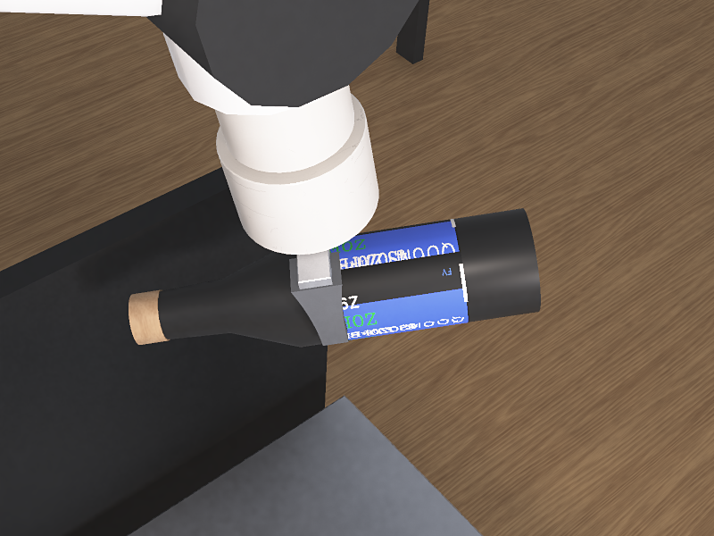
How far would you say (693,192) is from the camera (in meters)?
2.04

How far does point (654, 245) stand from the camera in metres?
1.93

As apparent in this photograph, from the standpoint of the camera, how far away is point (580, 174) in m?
2.06

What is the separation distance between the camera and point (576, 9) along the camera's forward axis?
2495 millimetres

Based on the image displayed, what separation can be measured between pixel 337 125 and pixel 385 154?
1.63 m

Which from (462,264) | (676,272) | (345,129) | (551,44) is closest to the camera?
(345,129)

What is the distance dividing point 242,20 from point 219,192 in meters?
0.32

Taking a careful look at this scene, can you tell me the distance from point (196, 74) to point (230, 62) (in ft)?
0.20

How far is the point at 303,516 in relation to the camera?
783 millimetres

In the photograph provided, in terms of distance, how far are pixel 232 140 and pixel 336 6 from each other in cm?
10.5

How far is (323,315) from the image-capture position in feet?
1.72

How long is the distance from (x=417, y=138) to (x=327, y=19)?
5.755ft

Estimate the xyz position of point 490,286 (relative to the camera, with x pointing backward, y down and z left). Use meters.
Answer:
(-0.549, 0.010, -0.073)

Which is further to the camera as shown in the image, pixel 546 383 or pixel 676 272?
pixel 676 272

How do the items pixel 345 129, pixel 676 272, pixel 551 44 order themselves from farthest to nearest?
pixel 551 44 → pixel 676 272 → pixel 345 129

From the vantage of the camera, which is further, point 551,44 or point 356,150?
point 551,44

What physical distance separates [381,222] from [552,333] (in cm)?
39.6

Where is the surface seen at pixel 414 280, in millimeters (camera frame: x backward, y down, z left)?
(-549, 7, -31)

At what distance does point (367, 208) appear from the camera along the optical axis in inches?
19.72

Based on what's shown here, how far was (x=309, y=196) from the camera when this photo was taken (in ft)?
1.54

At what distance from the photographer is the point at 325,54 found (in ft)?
1.27

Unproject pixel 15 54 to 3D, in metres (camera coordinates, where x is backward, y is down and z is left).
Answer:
(-2.250, -0.476, 0.763)

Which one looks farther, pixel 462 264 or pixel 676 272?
pixel 676 272
